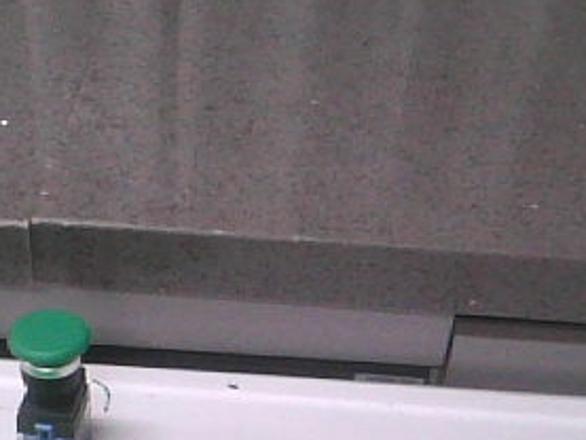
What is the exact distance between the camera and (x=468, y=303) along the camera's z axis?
54.8 cm

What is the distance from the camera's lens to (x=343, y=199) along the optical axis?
1.862 feet

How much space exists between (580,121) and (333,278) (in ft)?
0.745

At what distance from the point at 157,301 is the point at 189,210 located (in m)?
0.054

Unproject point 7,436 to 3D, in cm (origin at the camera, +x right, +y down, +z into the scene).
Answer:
(-14.6, 11.1, 51.7)

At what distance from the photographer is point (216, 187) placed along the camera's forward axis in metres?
0.567

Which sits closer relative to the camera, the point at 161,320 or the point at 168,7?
the point at 161,320

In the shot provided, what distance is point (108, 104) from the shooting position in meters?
0.644

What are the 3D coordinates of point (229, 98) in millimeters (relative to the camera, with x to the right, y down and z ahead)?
(-41, -77, 668)

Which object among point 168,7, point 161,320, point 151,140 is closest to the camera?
point 161,320

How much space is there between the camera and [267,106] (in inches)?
25.99

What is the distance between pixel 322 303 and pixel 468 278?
0.074 meters

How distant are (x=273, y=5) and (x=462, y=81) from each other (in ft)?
0.574

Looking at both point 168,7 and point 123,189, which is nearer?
point 123,189

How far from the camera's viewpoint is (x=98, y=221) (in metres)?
0.526

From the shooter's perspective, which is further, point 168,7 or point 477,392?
point 168,7

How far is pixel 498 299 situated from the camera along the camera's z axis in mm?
547

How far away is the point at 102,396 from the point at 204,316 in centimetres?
7.0

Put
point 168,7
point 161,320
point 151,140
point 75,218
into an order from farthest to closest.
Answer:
1. point 168,7
2. point 151,140
3. point 161,320
4. point 75,218

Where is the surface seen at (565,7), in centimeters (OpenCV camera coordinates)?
(20.9, -16.4, 85.8)

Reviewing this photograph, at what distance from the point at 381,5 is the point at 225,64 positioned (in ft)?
0.578

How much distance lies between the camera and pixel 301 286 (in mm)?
541

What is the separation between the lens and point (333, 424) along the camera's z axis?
549 millimetres
